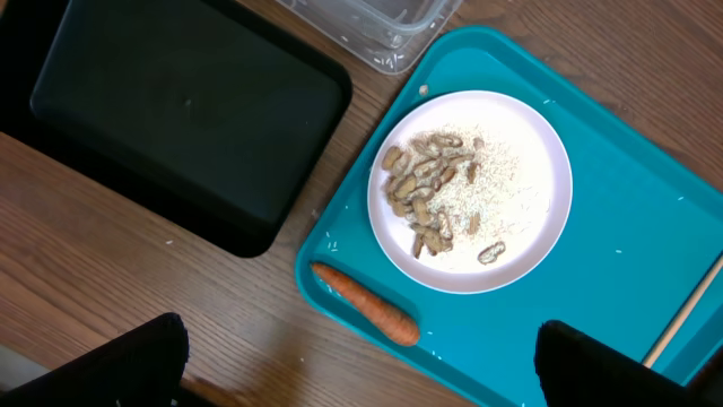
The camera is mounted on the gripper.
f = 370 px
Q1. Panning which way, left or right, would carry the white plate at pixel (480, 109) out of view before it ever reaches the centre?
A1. left

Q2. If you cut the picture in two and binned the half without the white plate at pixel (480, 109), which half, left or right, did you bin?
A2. left

